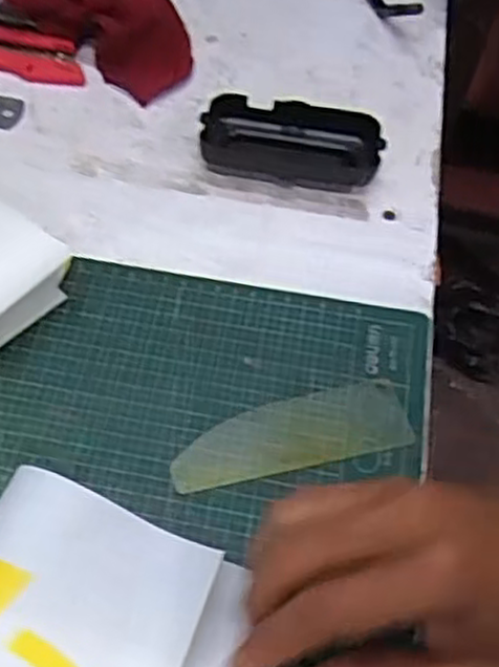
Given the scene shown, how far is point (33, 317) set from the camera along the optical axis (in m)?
0.436

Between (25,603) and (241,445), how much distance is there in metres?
0.147

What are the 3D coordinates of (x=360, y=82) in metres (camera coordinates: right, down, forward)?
(0.079, -0.180, 0.590)

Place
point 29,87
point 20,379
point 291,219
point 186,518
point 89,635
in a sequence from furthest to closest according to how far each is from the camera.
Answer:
point 29,87 → point 291,219 → point 20,379 → point 186,518 → point 89,635

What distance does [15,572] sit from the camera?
285 millimetres

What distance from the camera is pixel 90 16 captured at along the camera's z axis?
1.858ft

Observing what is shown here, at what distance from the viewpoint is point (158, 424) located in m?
0.402

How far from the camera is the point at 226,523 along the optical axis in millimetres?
371

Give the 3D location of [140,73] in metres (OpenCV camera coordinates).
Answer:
(-0.078, -0.184, 0.569)

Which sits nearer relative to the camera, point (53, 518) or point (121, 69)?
point (53, 518)

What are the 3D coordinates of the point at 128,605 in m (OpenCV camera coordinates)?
(-0.047, 0.105, 0.292)

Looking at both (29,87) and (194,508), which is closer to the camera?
(194,508)

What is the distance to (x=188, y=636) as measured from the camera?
0.293 m

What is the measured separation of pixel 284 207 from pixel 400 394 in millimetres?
155

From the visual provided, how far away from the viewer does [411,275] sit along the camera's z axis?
18.75 inches

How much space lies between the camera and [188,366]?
42.3 centimetres

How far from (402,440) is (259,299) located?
0.377 ft

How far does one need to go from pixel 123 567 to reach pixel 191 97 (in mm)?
373

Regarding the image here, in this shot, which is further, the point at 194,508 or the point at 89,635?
the point at 194,508

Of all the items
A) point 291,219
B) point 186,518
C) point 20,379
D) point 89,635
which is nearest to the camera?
point 89,635

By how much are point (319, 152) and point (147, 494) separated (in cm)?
26.9

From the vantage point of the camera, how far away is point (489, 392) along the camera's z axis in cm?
131.6

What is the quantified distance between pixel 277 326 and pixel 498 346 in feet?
3.244
